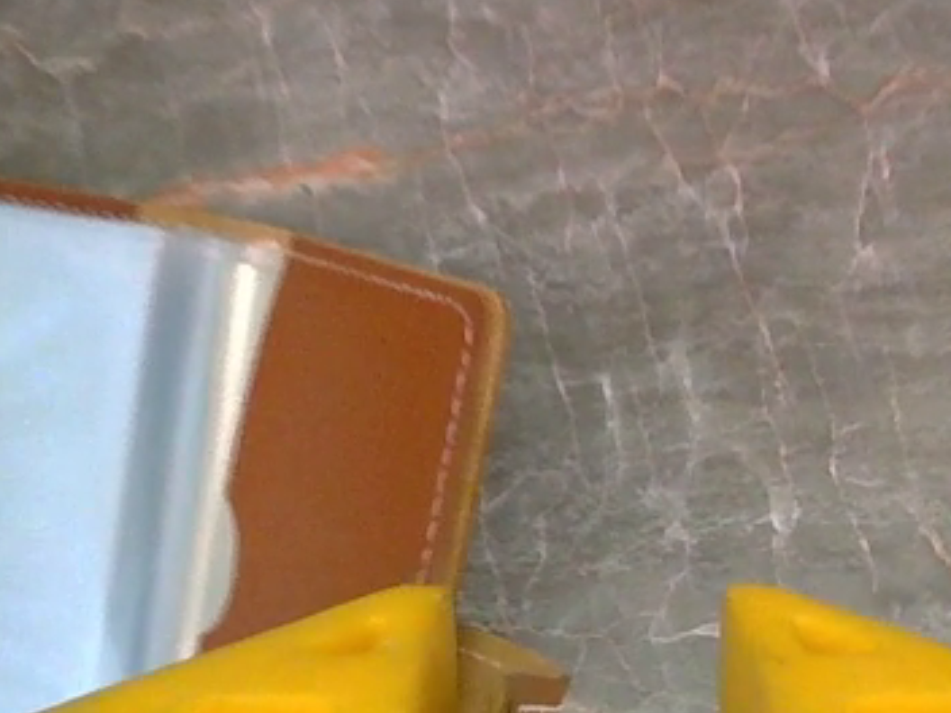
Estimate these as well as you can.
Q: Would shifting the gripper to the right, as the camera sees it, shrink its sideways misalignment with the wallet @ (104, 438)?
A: No.
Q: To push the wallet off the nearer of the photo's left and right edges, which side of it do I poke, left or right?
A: Right.
